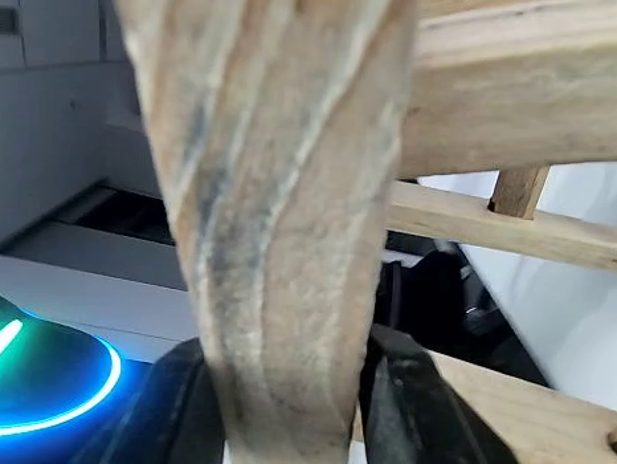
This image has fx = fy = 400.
Question: If you stretched a string from the point at (172, 379) straight to the point at (294, 346), how long would it be? Use mm.
Answer: 22

Question: How much distance separates the camera from the point at (269, 219)? Use mm.
Answer: 63

Question: how far away is the point at (379, 361) from the camera in this shot
Use mm.
Answer: 73

Question: Give the depth of the point at (172, 379) relative to the camera. Use mm.
Answer: 68

Question: Range to the point at (294, 346)? Use mm.
Answer: 69

Question: What's the camera depth reading for the point at (371, 398)? Use mm.
Answer: 76

Question: distance camera the point at (294, 271)
Use mm.
Answer: 65

Question: how far away is the point at (325, 334) from the camera in this shot
Use mm.
Answer: 68

